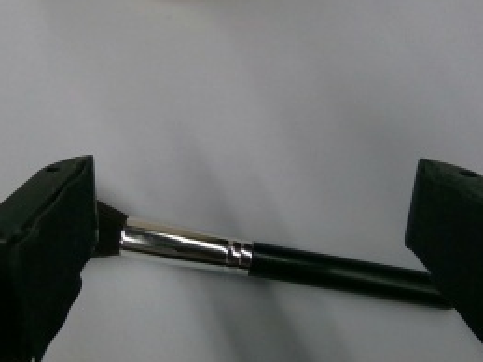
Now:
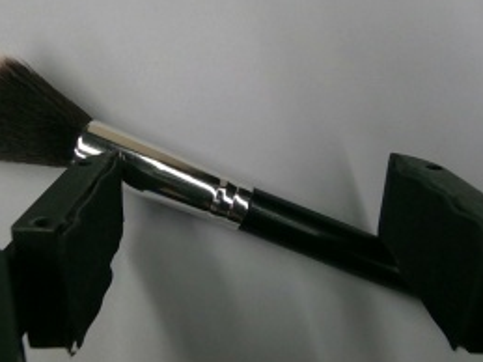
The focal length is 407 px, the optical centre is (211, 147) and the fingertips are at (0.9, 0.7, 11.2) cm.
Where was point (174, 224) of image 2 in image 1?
[201, 284]
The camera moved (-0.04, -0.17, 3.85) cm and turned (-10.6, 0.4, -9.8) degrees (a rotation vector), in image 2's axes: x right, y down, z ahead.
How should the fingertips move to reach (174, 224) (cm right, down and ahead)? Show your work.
Same point in image 1: (201, 284)
Lens distortion: small
With the camera's turn undone = (201, 284) rotated by (10.6, -0.4, 9.8) degrees = (183, 201)
Parallax in y = 201 − 224 = -23 px
Pixels from centre = 201 − 147 = 54 px
Depth = (focal length × move down − pixels from centre × move ahead) / parallax = (407 × (-0.17) − 54 × 3.85) / (-23) = (-69.19 − 207.9) / (-23) = -277.09 / (-23) = 12.0 cm
Right of the camera = (x − centre x) × depth / focal length = (174 − 211) × 12.0 / 407 = -1.1 cm
Down from the camera = (y − centre y) × depth / focal length = (224 − 147) × 12.0 / 407 = 2.3 cm
Offset = (right, down, depth) − fingertips = (-1.1, 2.3, 12.0) − (0.9, 0.7, 11.2) = (-2.0, 1.6, 0.8) cm
Between the fingers? maybe
